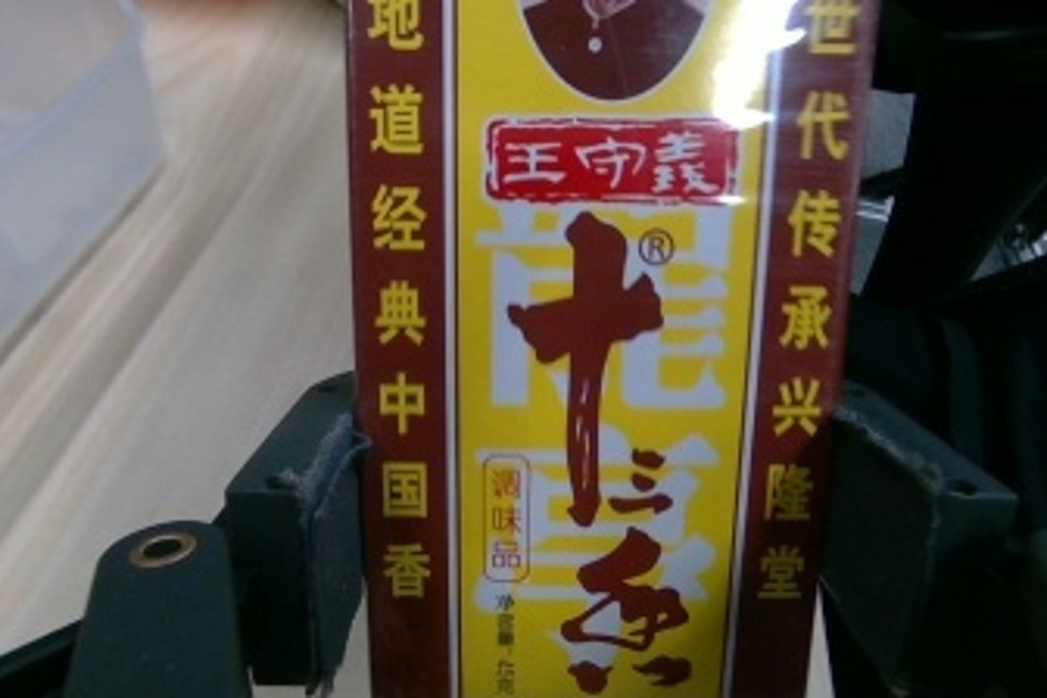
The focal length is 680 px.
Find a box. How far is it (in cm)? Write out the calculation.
Pixel: (602, 144)
Edge pixels: (356, 352), (839, 352)
Apparent size = 839 − 356 = 483 px
True size ≈ 5.8 cm
Distance = focal length × true size / apparent size = 680 × 5.8 / 483 = 8.2 cm
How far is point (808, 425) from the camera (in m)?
0.081
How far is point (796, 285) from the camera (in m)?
0.079
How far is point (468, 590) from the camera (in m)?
0.087
